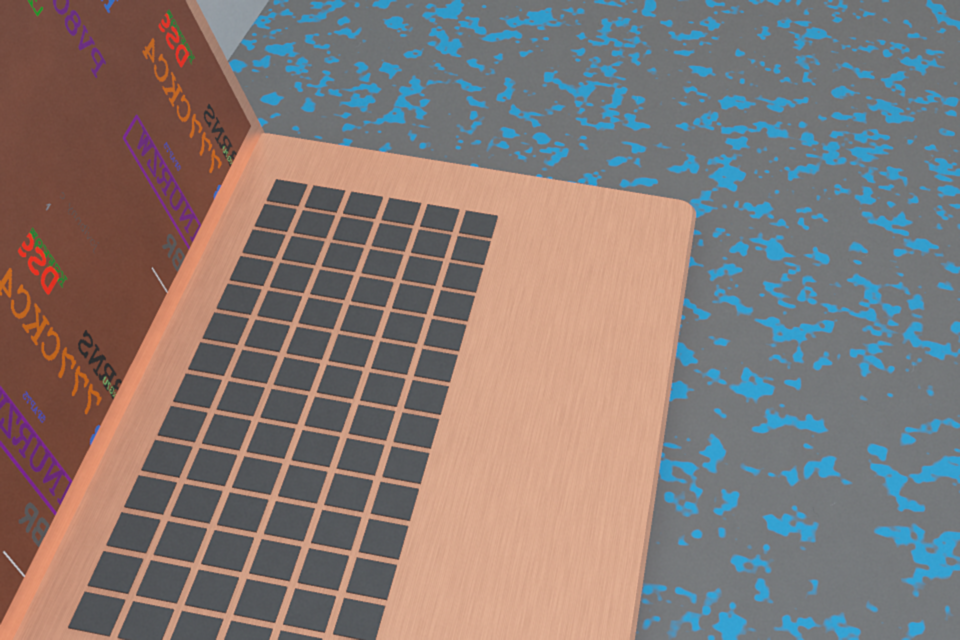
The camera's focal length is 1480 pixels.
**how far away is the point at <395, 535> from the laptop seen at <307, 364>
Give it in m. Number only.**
0.099

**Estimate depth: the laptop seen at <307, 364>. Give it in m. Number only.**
0.642

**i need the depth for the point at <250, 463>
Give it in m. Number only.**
0.602

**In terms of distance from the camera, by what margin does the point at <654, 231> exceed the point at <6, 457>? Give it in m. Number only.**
0.167

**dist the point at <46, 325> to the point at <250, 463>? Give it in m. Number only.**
0.097

